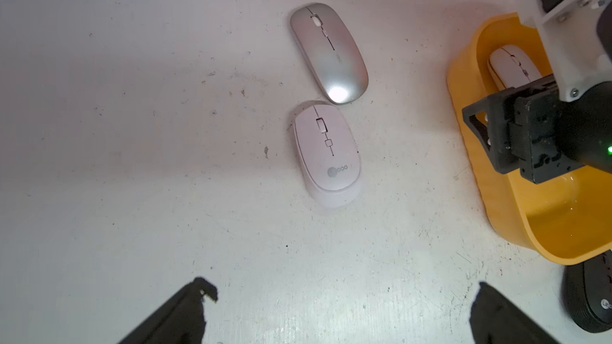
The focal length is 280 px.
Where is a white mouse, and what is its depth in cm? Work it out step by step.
Position in the image: (325, 143)
Edge pixels: (316, 105), (341, 205)
Apparent size = √((341 − 316)² + (205 − 105)²) = 103 px
Actual size ≈ 9.9 cm
Distance from the camera = focal length × actual size / apparent size = 280 × 9.9 / 103 = 26.9 cm
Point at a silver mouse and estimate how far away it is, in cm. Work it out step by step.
Position in the image: (325, 42)
Edge pixels: (306, 6), (356, 99)
Apparent size = √((356 − 306)² + (99 − 6)²) = 106 px
Actual size ≈ 11.2 cm
Distance from the camera = focal length × actual size / apparent size = 280 × 11.2 / 106 = 29.6 cm
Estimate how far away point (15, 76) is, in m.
0.25
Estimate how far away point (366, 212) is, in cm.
29.7
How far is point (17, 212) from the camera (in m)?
0.23
